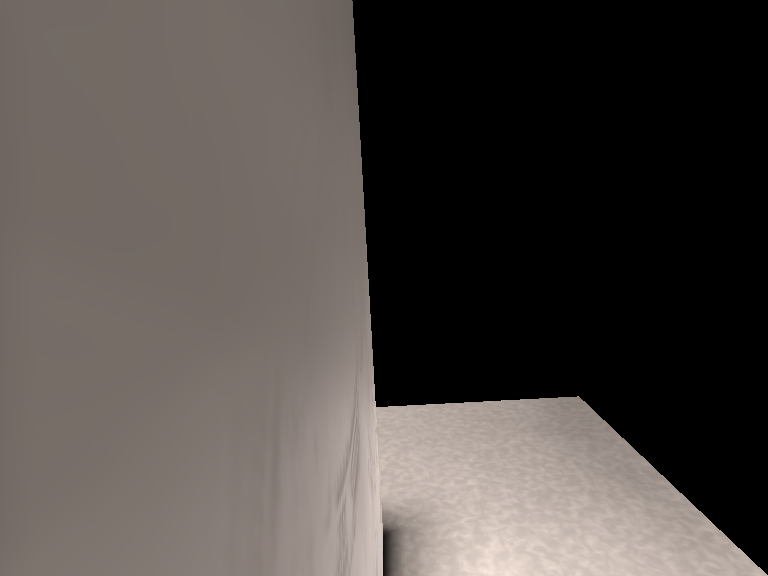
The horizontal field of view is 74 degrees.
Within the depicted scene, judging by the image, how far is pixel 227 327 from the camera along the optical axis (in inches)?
7.24

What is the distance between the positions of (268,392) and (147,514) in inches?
4.87

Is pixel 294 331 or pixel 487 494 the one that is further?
pixel 487 494

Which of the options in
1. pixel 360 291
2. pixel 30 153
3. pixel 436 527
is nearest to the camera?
pixel 30 153

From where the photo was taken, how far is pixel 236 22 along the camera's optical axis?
218 mm

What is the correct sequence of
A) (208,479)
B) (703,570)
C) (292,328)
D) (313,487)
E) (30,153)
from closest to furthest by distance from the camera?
(30,153) → (208,479) → (292,328) → (313,487) → (703,570)

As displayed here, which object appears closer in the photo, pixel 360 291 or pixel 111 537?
pixel 111 537

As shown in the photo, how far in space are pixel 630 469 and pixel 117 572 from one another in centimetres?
284.3

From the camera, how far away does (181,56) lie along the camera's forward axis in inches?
6.03

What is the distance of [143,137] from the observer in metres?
0.125

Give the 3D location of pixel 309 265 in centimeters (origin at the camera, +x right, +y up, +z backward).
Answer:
(-5.8, 1.8, -39.8)

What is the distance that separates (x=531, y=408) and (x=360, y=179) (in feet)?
7.360

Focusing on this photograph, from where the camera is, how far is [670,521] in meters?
2.097

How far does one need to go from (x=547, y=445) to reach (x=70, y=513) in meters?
2.985

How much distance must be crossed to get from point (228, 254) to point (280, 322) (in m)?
0.093

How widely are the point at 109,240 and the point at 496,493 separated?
2.520 metres

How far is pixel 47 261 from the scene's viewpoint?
0.087 metres

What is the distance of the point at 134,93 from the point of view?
4.79 inches

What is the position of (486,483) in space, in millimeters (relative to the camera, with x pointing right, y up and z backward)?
(492, -938, -2452)

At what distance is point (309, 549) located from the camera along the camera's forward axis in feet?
1.084

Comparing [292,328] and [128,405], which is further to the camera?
[292,328]

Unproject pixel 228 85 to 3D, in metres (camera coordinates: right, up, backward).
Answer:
(-0.061, 0.080, -0.201)

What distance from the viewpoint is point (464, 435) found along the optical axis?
2970 millimetres
